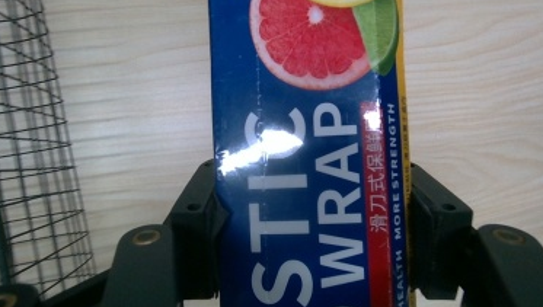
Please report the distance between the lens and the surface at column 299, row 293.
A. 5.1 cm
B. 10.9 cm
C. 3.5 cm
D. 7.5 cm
D
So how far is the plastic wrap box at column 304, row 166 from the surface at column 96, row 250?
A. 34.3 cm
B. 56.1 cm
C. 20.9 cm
C
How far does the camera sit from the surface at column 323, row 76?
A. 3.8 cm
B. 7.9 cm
B
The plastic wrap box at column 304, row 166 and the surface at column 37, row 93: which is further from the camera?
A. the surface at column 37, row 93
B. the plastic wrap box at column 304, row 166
A
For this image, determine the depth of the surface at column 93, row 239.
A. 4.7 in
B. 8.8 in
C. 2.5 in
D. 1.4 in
B
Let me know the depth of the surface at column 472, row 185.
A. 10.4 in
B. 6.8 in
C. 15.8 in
A
